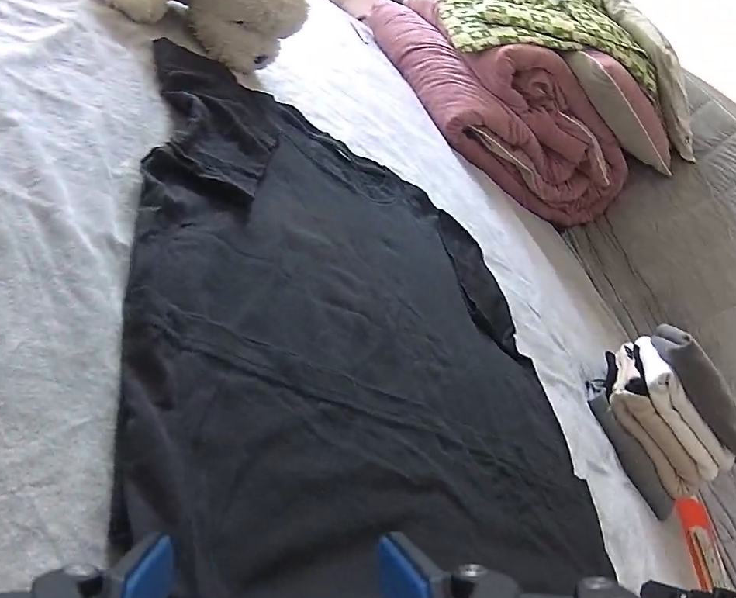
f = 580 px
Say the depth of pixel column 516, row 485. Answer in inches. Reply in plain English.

The distance between the lens and pixel column 516, row 485 is 15.5 inches.

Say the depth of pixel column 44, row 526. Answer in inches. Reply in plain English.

The distance between the lens and pixel column 44, row 526 is 5.8 inches.

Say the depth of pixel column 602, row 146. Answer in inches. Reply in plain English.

The distance between the lens and pixel column 602, row 146 is 48.2 inches.

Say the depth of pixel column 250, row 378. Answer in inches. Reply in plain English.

The distance between the lens and pixel column 250, row 378 is 10.1 inches.

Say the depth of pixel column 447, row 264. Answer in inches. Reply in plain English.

The distance between the lens and pixel column 447, row 264 is 23.2 inches.

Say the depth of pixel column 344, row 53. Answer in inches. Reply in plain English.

The distance between the lens and pixel column 344, row 53 is 40.3 inches.

